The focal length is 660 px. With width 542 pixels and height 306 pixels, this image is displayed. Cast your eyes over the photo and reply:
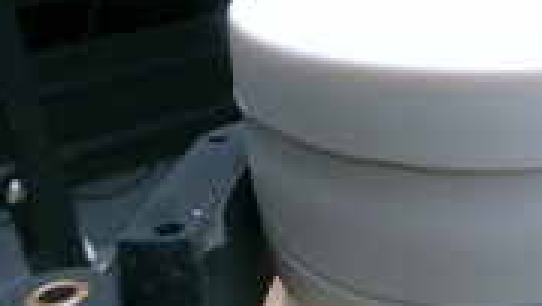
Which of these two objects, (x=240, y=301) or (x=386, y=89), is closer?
(x=386, y=89)

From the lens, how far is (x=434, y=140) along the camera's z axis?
0.058m

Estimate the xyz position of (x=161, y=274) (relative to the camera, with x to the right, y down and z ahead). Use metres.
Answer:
(-0.011, 0.013, 0.074)

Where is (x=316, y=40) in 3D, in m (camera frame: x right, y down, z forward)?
(0.004, -0.011, 0.062)

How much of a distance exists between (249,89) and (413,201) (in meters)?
0.021

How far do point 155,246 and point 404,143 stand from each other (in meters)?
0.030

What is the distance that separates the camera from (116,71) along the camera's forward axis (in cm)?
180.9

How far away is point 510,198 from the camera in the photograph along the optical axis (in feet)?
0.194

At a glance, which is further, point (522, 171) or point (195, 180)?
point (195, 180)

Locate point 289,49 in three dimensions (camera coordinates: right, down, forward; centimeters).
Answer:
(0.2, -1.0, 6.3)

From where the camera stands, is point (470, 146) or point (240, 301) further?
point (240, 301)

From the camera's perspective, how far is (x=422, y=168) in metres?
0.060

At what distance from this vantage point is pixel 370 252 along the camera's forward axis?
6.7 cm

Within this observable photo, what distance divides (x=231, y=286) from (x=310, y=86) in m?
0.032

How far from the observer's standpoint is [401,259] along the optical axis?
0.216 feet

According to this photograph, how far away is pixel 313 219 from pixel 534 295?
0.024 meters

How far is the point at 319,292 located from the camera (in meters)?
0.076

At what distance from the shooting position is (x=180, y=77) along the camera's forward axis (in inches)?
73.69

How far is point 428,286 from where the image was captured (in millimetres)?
66

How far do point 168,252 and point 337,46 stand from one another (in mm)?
29
